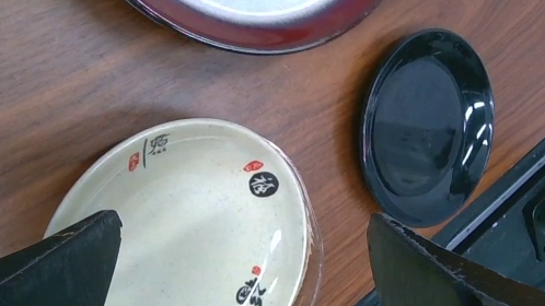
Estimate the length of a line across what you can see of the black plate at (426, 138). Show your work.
Actual size ≈ 14.8 cm
Edges: (417, 226), (437, 29)
Apparent size = √((437 − 417)² + (226 − 29)²) = 198 px
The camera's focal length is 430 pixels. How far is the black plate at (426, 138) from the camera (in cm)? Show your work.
Distance = focal length × actual size ÷ apparent size = 430 × 14.8 ÷ 198 = 32.1 cm
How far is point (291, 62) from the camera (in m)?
0.27
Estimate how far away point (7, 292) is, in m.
0.08
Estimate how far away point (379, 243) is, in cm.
13.5
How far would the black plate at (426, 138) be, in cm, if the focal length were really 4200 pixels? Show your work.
Distance = focal length × actual size ÷ apparent size = 4200 × 14.8 ÷ 198 = 313.9 cm
